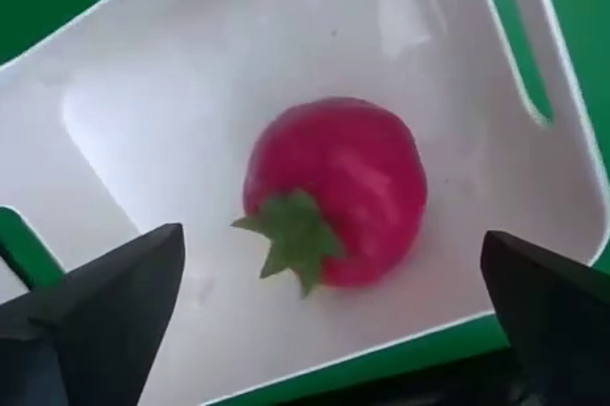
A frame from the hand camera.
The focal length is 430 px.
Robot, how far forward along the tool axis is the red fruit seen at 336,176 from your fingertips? Looks like 4.0 cm.
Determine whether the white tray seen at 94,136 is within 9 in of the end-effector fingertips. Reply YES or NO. YES
